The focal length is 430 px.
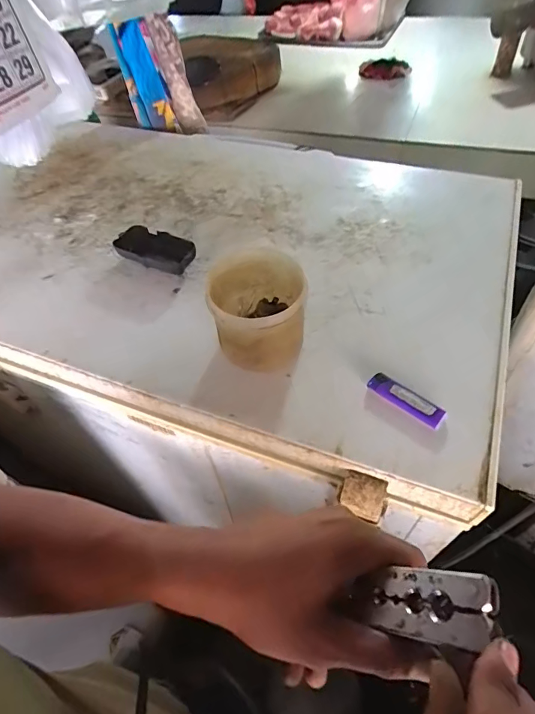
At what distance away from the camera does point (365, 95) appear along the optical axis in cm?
184.1

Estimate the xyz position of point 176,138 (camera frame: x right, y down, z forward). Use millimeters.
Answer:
(-178, -428, 836)

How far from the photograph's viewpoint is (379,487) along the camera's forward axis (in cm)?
38.8

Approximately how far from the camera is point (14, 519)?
290 mm

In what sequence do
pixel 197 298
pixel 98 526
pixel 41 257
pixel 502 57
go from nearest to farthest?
pixel 98 526, pixel 197 298, pixel 41 257, pixel 502 57

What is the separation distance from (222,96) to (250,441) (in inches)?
60.25

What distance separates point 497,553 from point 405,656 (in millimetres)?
1106

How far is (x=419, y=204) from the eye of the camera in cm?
63.0

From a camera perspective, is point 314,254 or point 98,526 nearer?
point 98,526

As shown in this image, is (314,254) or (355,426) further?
(314,254)

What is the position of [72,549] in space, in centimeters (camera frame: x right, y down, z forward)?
(-12.3, 12.1, 26.8)

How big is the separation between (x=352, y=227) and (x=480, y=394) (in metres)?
0.291

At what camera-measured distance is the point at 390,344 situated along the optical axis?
1.561 feet

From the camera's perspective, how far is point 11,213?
2.212 ft

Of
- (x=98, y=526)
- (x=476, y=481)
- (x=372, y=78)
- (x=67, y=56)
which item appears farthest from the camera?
(x=372, y=78)

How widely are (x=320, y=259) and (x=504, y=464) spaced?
64.8 cm

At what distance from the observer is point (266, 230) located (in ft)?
1.989

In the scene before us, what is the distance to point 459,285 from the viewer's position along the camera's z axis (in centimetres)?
52.7

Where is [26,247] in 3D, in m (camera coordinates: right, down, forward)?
(-0.354, -0.161, 0.626)

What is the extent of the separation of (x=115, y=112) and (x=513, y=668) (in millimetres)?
2173

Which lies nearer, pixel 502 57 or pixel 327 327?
pixel 327 327

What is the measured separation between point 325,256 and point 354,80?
1.986m

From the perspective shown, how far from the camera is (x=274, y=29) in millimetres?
1931
